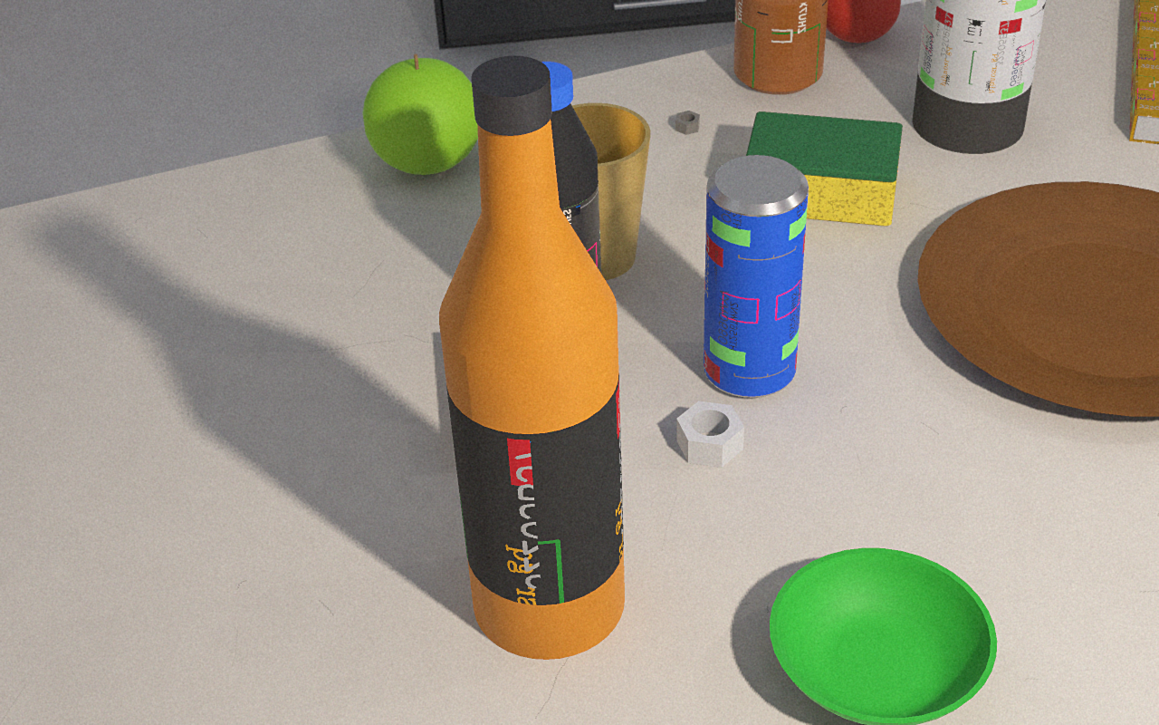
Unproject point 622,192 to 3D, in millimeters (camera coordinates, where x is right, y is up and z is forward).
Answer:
(25, 100, 961)

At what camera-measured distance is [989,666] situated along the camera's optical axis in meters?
0.739

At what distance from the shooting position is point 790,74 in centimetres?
114.5

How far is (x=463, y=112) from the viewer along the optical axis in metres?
1.064

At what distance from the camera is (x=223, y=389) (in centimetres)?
94.5

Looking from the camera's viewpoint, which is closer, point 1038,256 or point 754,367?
point 754,367

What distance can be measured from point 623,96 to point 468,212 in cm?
17.2

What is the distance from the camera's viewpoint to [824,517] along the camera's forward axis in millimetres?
851

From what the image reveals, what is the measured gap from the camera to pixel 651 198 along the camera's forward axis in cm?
107.2

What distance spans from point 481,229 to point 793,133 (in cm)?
44.2

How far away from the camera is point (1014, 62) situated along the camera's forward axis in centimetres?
105.5

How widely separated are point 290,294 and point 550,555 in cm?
34.2

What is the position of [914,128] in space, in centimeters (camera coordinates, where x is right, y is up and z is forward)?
(23.1, 16.1, 112.2)

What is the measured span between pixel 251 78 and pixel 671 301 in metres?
2.161

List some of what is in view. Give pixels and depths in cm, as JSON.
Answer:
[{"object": "bowl", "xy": [883, 636], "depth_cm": 78.5}, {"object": "nut", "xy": [710, 445], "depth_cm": 87.2}]

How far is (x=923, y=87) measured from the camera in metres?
1.095

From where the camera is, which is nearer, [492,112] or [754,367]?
[492,112]

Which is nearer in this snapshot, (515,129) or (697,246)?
(515,129)
